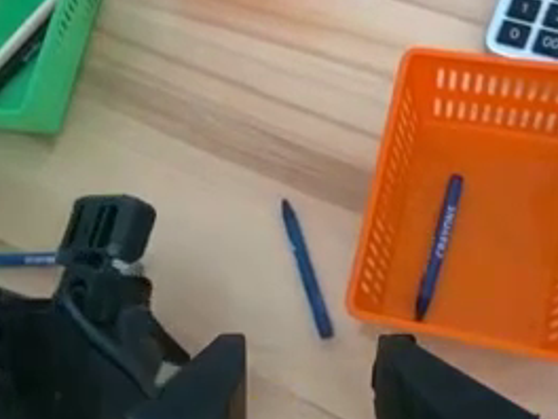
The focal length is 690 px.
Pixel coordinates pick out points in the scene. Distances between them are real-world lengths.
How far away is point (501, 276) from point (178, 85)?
24.4 cm

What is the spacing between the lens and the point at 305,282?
401 mm

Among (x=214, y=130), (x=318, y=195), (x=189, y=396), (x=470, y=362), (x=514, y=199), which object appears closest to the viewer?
(x=189, y=396)

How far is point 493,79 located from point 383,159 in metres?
0.080

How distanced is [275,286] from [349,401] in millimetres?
79

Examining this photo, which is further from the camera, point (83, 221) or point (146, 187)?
point (146, 187)

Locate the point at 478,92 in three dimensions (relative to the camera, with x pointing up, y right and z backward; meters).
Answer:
(0.065, 0.112, -0.393)

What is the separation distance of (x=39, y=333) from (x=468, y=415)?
0.239 m

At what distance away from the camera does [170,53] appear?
0.482 metres

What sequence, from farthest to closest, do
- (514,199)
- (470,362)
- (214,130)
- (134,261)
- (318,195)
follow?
(214,130) → (318,195) → (514,199) → (470,362) → (134,261)

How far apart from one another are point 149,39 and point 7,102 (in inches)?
4.40

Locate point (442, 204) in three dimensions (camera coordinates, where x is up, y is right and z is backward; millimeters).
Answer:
(3, 94, -402)

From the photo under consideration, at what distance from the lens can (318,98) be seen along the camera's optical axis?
44.8cm

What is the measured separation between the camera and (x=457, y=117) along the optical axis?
413 mm

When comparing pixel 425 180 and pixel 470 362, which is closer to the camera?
pixel 470 362

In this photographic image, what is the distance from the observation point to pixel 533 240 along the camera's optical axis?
0.387m

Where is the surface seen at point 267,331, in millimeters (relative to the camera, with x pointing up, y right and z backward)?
(-72, -7, -400)

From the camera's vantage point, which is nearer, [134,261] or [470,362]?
[134,261]

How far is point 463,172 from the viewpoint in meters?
0.408

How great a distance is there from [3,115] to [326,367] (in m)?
0.258

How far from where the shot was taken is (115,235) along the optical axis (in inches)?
13.03

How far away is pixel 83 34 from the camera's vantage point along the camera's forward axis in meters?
0.487

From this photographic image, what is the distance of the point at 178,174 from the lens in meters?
0.448
